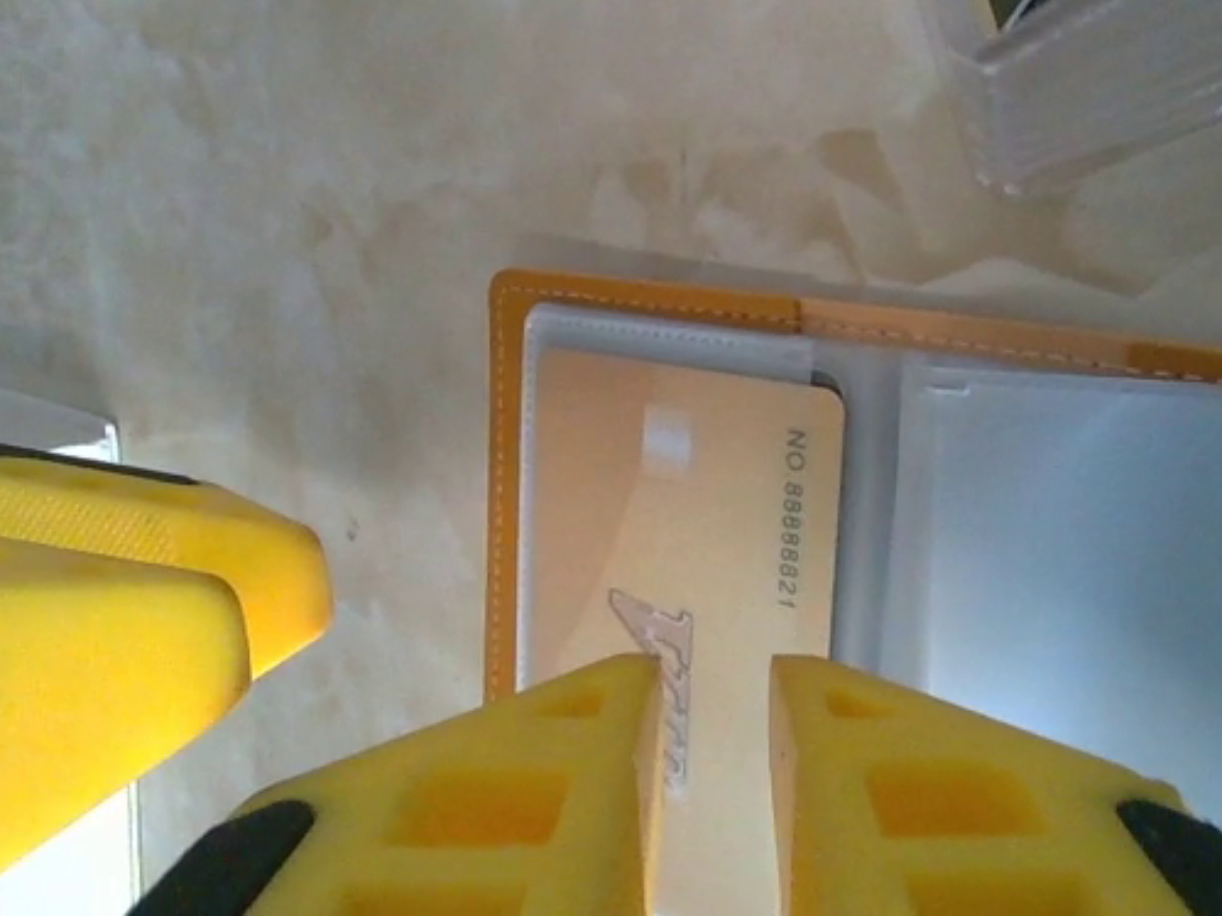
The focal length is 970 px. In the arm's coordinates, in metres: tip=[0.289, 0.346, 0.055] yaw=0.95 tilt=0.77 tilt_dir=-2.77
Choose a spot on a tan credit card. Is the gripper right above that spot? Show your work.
Tan credit card: pixel (682, 486)
Spot straight below the gripper: (891, 608)
Offset right in the picture ≈ -0.034 m
Offset up in the picture ≈ 0.011 m
Picture right, in the arm's axes = (cos(yaw), sin(yaw)) = (cos(0.95), sin(0.95)) = (0.582, 0.813)
Picture up, in the arm's axes = (-sin(yaw), cos(yaw)) = (-0.813, 0.582)
Move = offset right × picture right + offset up × picture up = -0.034 × (0.582, 0.813) + 0.011 × (-0.813, 0.582) = (-0.029, -0.021) m
Goal = tip + move = (0.289, 0.346) + (-0.029, -0.021) = (0.260, 0.325) m
Length of the move = √((-0.029)² + (-0.021)²) = 0.036 m
Lined up (within 0.02 m)? 0.036 ≥ 0.02, so no
